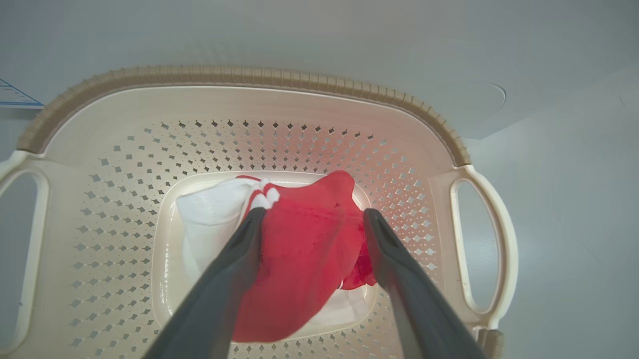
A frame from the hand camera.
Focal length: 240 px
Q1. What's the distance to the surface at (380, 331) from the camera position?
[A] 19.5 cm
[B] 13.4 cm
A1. [A] 19.5 cm

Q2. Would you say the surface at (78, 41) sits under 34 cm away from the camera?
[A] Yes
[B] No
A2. [A] Yes

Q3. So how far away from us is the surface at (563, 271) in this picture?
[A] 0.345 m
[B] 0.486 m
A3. [A] 0.345 m

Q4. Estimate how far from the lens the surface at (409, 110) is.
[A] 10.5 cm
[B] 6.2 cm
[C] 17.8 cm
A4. [C] 17.8 cm

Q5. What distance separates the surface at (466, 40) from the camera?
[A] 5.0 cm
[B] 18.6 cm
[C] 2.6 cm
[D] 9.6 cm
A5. [B] 18.6 cm

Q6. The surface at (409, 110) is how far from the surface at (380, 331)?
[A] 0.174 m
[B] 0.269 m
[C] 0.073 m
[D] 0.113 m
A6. [A] 0.174 m

